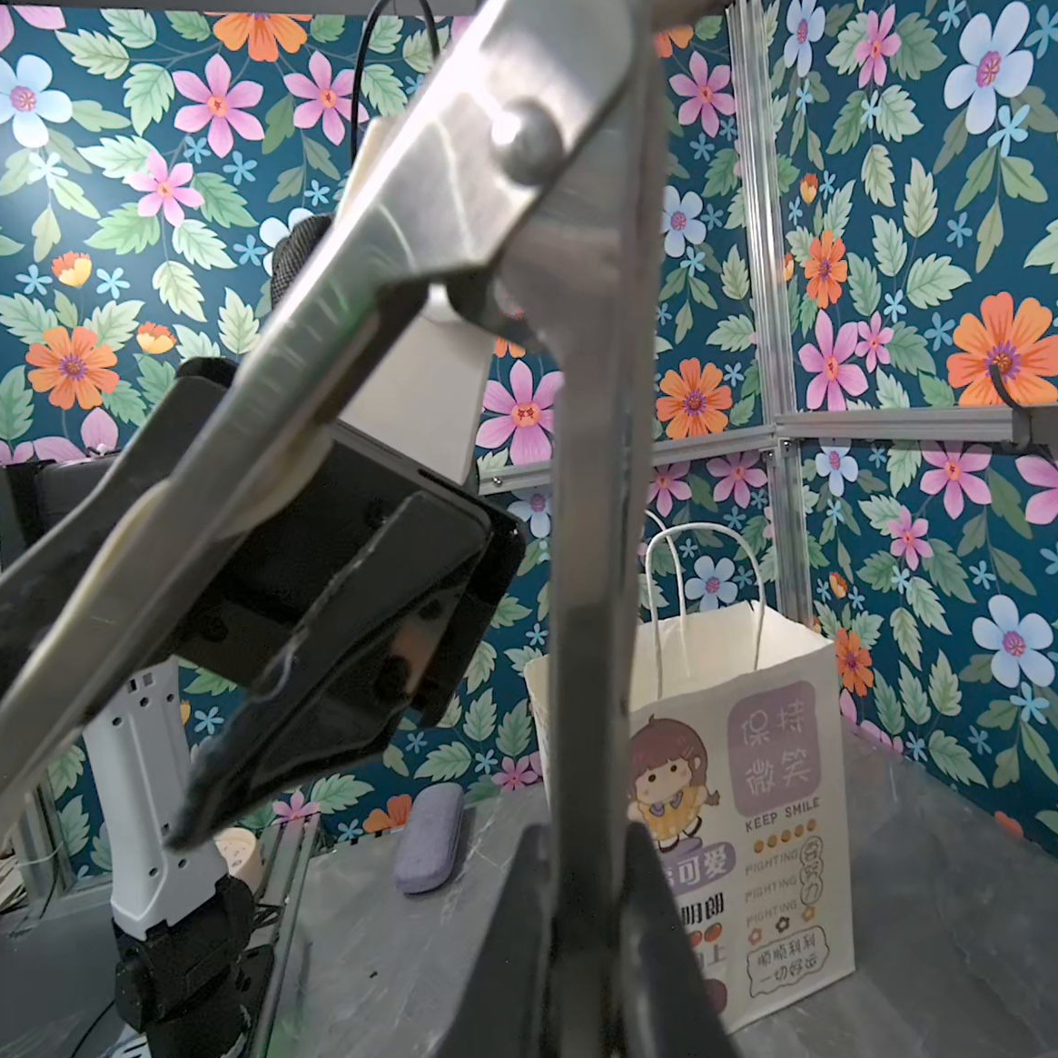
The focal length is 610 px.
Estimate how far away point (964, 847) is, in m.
0.616
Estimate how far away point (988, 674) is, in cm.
65.0
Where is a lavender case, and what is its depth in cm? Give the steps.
Position in the image: (430, 838)
Endpoints: (416, 896), (448, 782)
Size in pixels = √((448 − 416)² + (896 − 782)²) = 118 px
Physical size ≈ 12.8 cm
Depth = focal length × physical size / size in pixels = 610 × 12.8 / 118 = 66.2 cm
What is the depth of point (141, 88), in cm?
67.6
